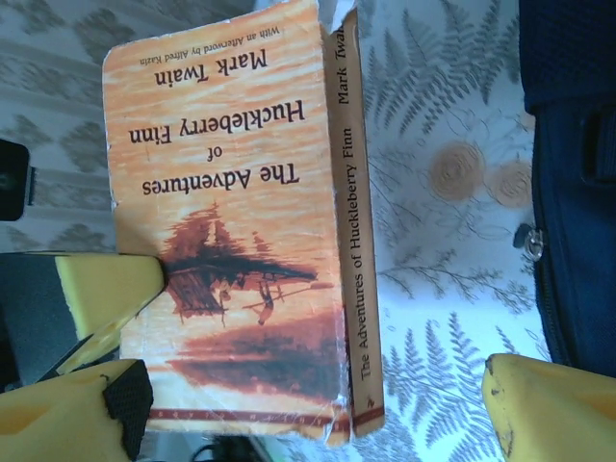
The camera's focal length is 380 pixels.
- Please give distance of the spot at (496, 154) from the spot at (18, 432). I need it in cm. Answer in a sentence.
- As the crow flies, the spot at (496, 154) to the spot at (18, 432) is 24.2 cm.
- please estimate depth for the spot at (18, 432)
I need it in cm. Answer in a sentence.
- Along the camera's viewing axis, the spot at (18, 432) is 6.2 cm out.
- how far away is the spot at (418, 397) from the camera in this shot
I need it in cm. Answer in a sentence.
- The z-distance from the camera to the spot at (418, 397) is 25.5 cm.
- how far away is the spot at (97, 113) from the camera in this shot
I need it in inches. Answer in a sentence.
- Seen from the camera, the spot at (97, 113) lies at a depth of 19.2 in.
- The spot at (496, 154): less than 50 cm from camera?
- yes
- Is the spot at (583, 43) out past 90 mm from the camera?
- yes
